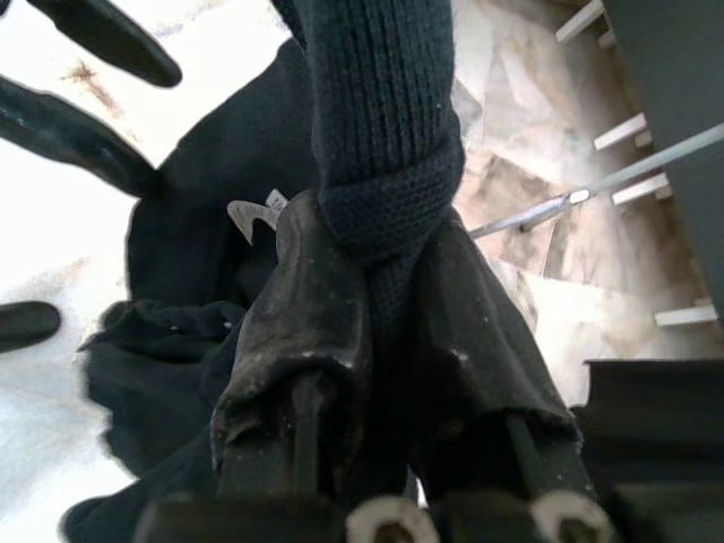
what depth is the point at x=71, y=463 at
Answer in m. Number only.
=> 0.663
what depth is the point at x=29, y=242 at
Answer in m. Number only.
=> 0.721
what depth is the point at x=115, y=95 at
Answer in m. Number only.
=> 0.855
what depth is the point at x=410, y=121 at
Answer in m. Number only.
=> 0.058
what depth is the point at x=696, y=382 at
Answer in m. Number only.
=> 0.824
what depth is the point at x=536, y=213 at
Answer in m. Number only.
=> 0.863
